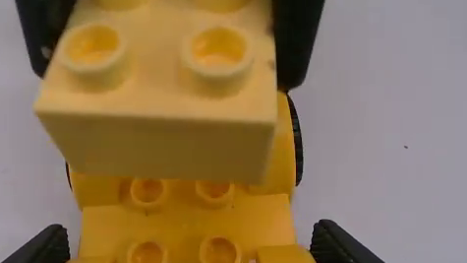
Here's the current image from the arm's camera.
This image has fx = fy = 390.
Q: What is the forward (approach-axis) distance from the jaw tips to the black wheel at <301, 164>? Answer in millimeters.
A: Something like 11 millimeters.
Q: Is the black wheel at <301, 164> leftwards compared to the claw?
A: Nope
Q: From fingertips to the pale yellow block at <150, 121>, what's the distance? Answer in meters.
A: Around 0.057 meters, I'd say.
